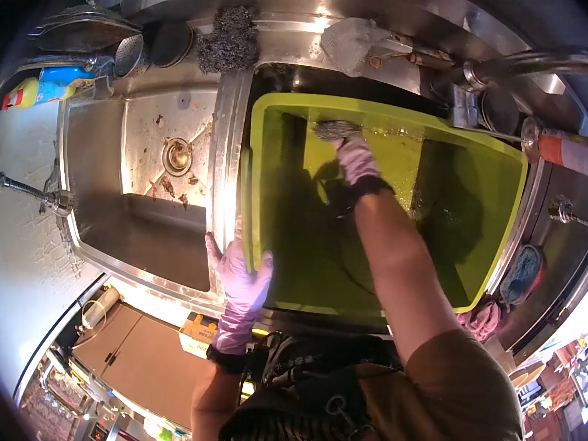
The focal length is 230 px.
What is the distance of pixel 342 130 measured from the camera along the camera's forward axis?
407 millimetres

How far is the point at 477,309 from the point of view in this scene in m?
0.335

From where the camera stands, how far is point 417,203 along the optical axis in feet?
1.781

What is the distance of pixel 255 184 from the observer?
0.296m

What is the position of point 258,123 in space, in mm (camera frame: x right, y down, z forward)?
(-45, -120, 261)

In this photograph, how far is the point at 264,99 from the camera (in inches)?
9.69

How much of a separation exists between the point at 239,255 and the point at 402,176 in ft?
1.458

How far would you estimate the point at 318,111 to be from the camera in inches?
18.17

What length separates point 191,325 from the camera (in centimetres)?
132.2

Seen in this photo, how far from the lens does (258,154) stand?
0.277 metres

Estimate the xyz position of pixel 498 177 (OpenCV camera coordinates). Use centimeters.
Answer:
(40.0, -9.0, 30.4)

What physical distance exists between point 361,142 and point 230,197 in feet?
0.824

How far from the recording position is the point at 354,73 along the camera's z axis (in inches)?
9.23

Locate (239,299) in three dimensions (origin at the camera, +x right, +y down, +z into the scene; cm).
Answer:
(-8.6, 12.0, 32.9)

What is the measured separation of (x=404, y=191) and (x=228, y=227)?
44.1 centimetres
